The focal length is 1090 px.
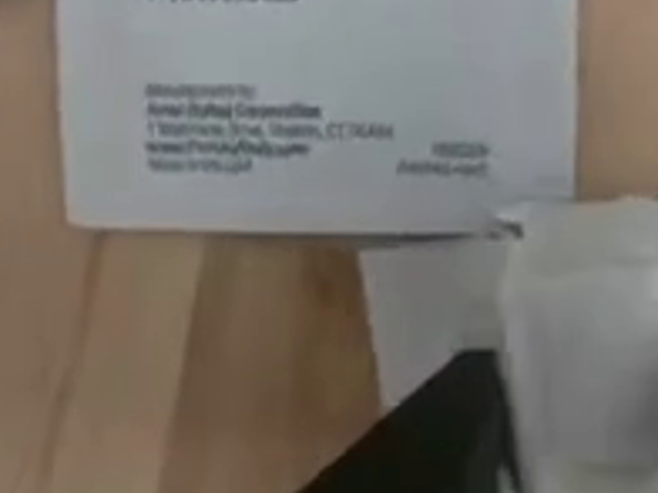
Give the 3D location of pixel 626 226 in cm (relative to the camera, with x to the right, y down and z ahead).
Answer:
(2.9, -0.2, 10.2)

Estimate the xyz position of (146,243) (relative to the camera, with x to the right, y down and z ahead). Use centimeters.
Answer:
(-1.7, 0.0, 11.3)

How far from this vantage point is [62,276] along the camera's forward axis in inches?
4.52

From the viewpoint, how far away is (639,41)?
0.102m

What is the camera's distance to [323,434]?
11.3 centimetres

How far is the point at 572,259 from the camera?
103 mm

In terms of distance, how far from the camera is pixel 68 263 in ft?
0.375

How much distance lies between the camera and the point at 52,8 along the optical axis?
110mm

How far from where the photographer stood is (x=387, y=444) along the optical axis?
8.4 cm

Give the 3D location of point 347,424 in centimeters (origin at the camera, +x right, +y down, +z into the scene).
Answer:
(0.2, 1.8, 11.2)

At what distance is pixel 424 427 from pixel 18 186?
0.165 ft

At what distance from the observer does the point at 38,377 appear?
0.117 metres

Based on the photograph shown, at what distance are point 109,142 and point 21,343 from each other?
0.023 metres

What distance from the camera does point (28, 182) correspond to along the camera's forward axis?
11.3 centimetres
